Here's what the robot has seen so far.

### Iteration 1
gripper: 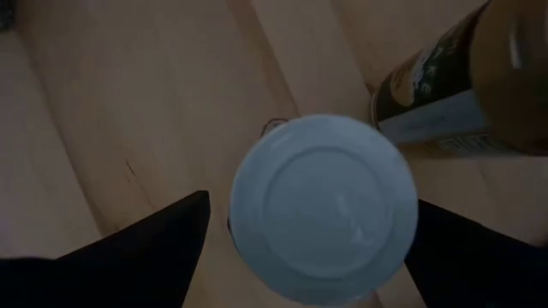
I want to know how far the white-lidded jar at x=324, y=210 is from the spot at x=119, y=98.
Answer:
15.5 cm.
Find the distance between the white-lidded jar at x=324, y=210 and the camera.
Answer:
6.1 cm.
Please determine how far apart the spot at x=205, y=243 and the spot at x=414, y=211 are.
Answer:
13.1 cm.
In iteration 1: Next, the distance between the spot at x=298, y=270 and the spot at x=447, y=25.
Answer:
19.1 cm.

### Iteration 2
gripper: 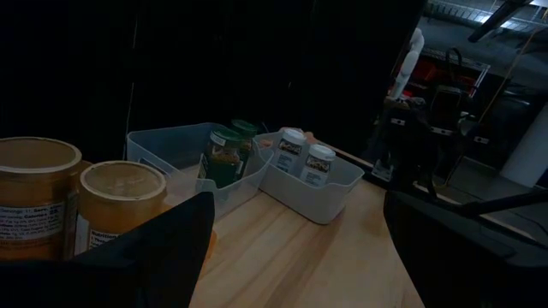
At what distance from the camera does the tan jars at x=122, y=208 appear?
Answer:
18.6 cm.
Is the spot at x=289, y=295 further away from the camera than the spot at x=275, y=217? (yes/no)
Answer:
No.
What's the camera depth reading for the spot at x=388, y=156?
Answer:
82.3 cm.
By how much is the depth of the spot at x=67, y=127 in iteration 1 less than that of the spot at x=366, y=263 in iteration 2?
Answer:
23.7 cm.
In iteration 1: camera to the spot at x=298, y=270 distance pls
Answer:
6.1 cm.
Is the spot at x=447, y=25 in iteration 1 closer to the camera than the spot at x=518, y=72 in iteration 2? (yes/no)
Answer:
Yes.
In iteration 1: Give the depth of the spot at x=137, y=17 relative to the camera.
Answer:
16.7 cm.
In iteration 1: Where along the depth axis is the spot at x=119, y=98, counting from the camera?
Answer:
16.5 cm.
